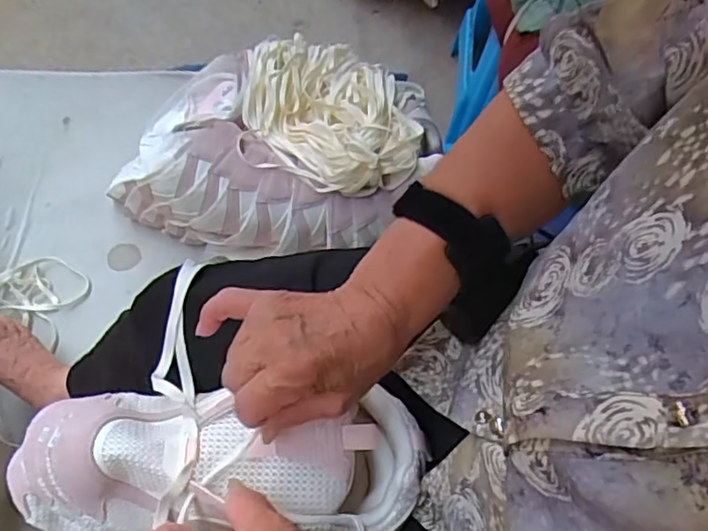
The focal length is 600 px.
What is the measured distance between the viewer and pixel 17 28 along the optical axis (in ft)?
3.647

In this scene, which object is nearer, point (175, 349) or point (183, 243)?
point (175, 349)

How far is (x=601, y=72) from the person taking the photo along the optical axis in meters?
0.311

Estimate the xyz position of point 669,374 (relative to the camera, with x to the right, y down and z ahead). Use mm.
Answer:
(116, 40, 226)

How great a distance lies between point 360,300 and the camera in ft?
1.137

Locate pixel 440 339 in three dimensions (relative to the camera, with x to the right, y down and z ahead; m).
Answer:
(0.061, 0.054, 0.433)

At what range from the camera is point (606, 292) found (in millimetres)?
260

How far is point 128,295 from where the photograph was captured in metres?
0.865

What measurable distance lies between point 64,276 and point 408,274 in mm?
704

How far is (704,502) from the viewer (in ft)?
0.633

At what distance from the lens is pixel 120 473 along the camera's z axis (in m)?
0.370

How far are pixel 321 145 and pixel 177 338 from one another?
39.5 cm

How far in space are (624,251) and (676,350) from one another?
0.050 m

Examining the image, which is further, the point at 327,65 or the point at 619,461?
the point at 327,65

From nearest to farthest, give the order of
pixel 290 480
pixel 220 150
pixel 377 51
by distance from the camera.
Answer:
pixel 290 480 → pixel 220 150 → pixel 377 51

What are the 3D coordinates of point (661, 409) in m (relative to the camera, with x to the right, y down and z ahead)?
(0.109, 0.051, 0.218)

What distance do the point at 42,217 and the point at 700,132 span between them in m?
0.913

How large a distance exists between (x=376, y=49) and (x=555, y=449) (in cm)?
100.5

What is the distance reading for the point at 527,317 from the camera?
0.991ft

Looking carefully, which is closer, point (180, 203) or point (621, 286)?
point (621, 286)

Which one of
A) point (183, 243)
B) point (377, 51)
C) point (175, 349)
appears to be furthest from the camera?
point (377, 51)

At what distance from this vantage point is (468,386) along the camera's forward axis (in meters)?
0.359

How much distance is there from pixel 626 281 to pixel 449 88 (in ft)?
3.008
